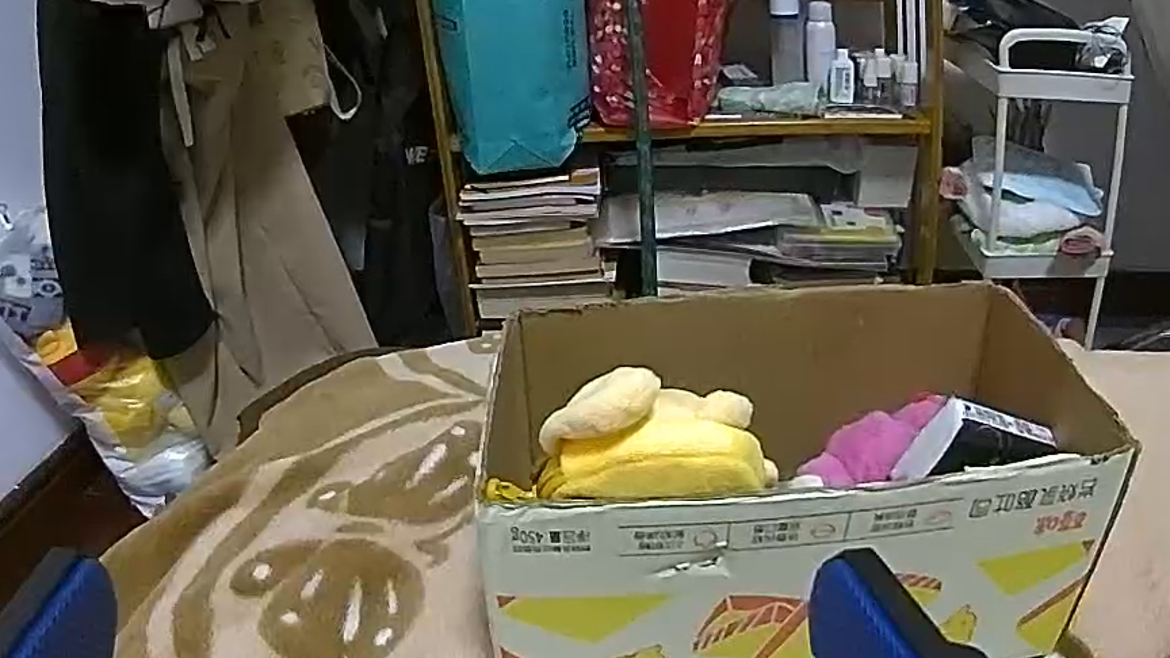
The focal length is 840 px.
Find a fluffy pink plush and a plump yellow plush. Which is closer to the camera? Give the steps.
Fluffy pink plush: pixel (863, 450), depth: about 32.6 cm
Plump yellow plush: pixel (629, 437), depth: about 24.3 cm
Depths: 24.3 < 32.6
Answer: plump yellow plush
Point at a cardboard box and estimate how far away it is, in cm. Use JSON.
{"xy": [614, 603], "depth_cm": 27.0}
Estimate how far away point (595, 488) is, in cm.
24.9
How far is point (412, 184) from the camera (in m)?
1.214
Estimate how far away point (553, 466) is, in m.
0.258
